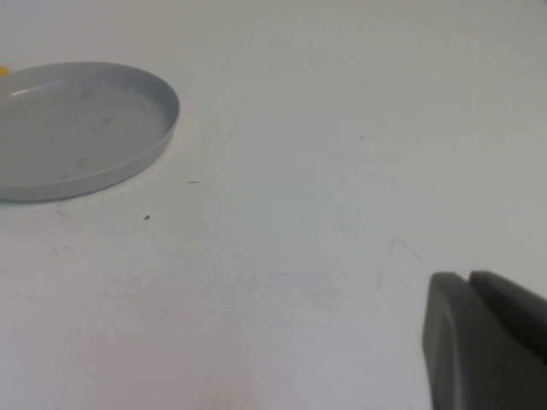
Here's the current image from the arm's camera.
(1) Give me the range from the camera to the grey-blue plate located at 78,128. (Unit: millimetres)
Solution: roughly 428 millimeters
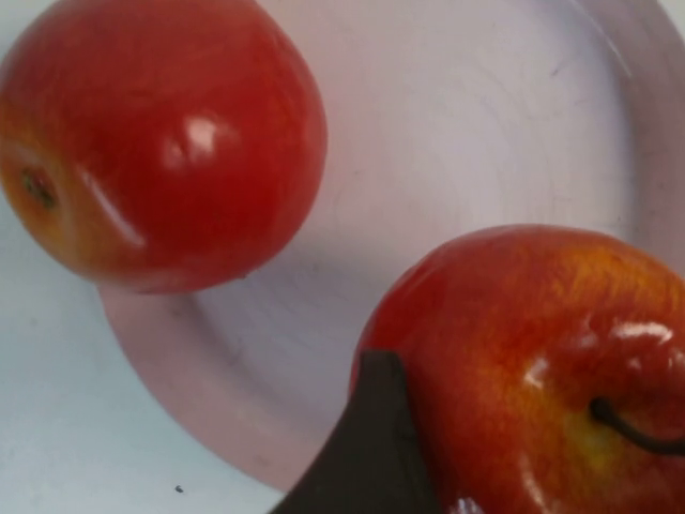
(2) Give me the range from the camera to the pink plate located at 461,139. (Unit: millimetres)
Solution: roughly 200 millimeters
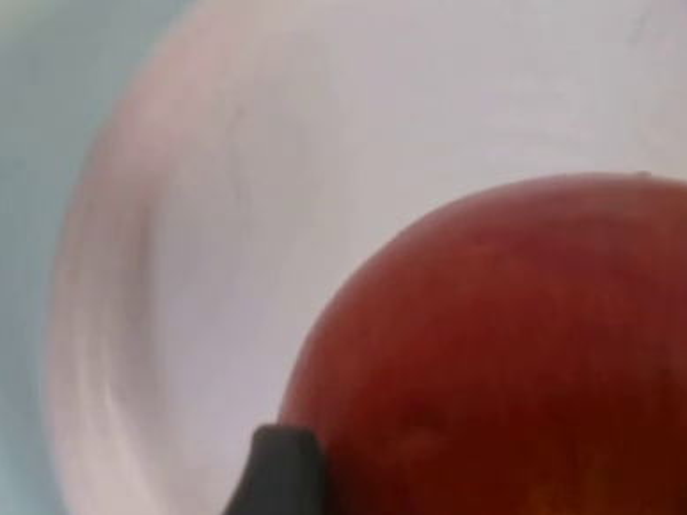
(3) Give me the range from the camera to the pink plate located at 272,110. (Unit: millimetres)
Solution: roughly 220 millimeters
